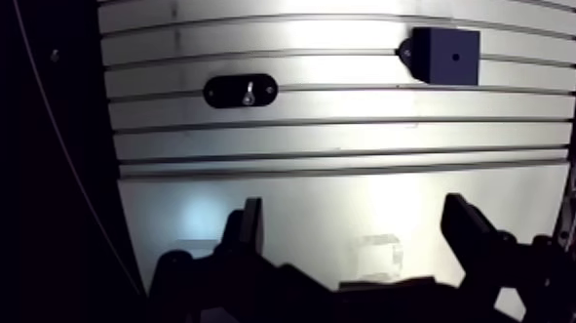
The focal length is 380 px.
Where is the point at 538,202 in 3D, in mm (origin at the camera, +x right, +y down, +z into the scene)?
(463, 76, 576)

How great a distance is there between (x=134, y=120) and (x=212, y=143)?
129 millimetres

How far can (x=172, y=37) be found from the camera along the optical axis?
49.2cm

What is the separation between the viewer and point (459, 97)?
20.68 inches

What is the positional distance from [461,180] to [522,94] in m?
0.18

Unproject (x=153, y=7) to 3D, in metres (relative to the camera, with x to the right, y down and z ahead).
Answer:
(-0.191, -0.219, 0.476)

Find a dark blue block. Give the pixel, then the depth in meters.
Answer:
(446, 56), 0.436 meters

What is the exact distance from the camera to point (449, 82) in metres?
0.45

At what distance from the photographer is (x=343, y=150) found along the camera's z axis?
55.3 cm

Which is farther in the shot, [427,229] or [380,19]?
[427,229]

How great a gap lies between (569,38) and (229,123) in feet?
1.97

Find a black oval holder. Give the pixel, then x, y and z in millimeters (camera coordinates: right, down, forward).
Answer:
[241,92], at (-64, -95, 505)

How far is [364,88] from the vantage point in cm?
52.6

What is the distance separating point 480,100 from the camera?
527mm

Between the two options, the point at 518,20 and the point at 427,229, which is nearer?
the point at 518,20

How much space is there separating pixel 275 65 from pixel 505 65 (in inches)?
14.27

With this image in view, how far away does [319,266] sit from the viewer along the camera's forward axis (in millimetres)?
611

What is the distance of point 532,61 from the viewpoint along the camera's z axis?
50.8 centimetres

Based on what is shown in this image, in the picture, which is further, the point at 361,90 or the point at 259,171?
the point at 259,171
